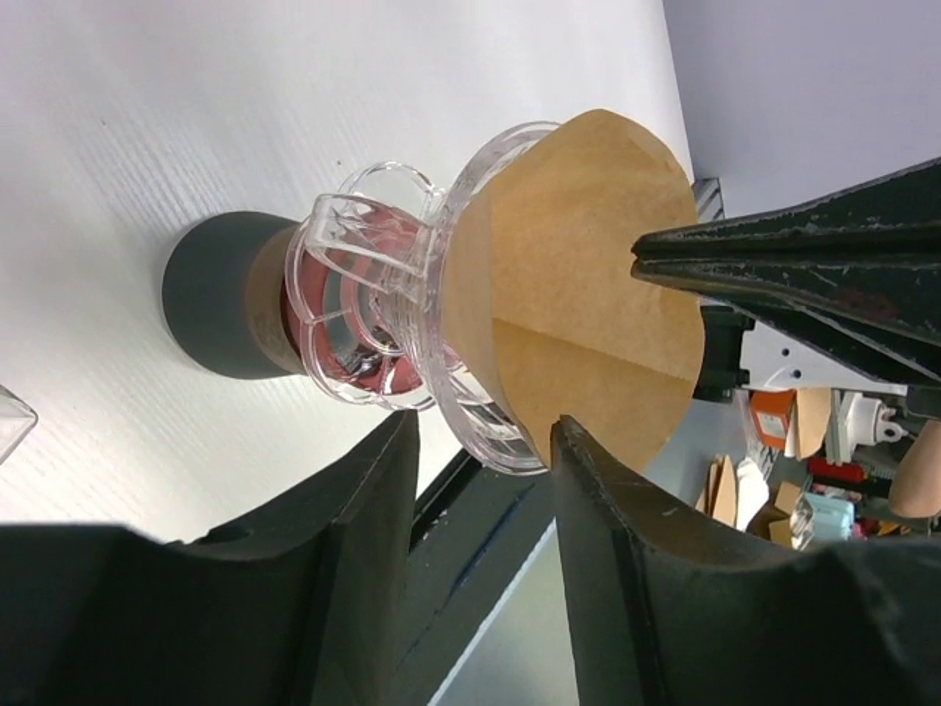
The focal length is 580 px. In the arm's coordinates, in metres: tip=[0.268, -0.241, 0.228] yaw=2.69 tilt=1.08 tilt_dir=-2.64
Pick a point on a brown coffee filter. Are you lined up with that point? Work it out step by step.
Brown coffee filter: at (596, 331)
Spot straight below the gripper: (444, 420)
Gap right in the image ~ 0.035 m
Gap up in the image ~ 0.025 m
Image right, in the arm's axes = (cos(yaw), sin(yaw)) = (cos(2.69), sin(2.69)) = (-0.900, 0.436)
Image up, in the arm's axes = (-sin(yaw), cos(yaw)) = (-0.436, -0.900)
Move = gap right * image right + gap up * image up = 0.035 * (-0.900, 0.436) + 0.025 * (-0.436, -0.900) = (-0.042, -0.007) m
Target = tip + move = (0.268, -0.241) + (-0.042, -0.007) = (0.226, -0.248) m
Distance to move = sqrt((-0.042)**2 + (-0.007)**2) = 0.043 m
Lined up (within 0.02 m)? 0.043 >= 0.02, so no
